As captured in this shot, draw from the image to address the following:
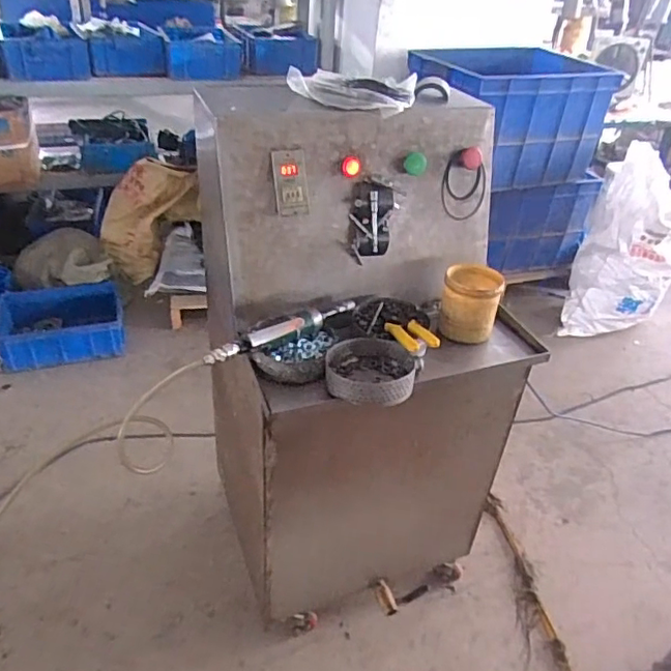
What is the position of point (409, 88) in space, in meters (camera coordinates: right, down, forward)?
(0.130, -0.434, 1.014)

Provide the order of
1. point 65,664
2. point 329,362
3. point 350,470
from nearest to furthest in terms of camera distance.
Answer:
point 329,362 < point 350,470 < point 65,664

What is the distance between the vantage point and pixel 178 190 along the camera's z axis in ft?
7.87

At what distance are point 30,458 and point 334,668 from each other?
104.9 cm

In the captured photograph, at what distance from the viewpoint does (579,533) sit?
1583 mm

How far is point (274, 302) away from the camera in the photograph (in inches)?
39.07

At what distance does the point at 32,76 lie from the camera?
233.6 cm

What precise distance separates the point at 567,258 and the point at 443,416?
184.3 centimetres

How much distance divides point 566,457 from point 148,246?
1836 mm

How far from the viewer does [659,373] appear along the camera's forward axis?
223.9 cm

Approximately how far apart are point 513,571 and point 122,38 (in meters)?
2.50

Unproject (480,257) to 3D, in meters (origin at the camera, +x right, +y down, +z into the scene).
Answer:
(0.286, -0.154, 1.132)

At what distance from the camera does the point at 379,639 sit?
130.0 centimetres

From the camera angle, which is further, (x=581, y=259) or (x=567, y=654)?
(x=581, y=259)

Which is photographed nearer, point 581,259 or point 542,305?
point 581,259

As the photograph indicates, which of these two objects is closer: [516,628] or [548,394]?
[516,628]

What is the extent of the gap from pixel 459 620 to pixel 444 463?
475mm

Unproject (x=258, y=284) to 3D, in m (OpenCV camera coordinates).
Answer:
(-0.130, -0.087, 0.973)

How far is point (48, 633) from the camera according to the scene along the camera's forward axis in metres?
1.26

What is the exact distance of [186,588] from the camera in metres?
1.37

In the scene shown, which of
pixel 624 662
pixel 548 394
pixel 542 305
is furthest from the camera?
pixel 542 305

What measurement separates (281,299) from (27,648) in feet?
3.11

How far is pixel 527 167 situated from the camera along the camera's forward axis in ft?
7.23
